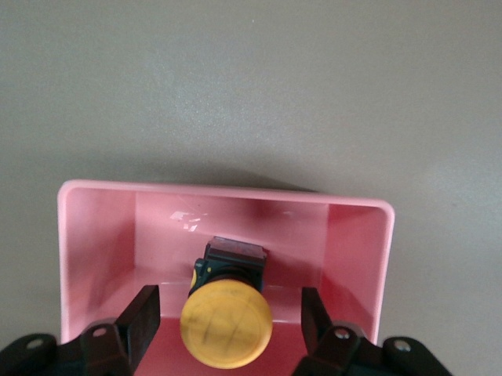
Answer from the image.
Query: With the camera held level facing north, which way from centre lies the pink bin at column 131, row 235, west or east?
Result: west
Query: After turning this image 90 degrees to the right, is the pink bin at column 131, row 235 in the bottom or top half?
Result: top
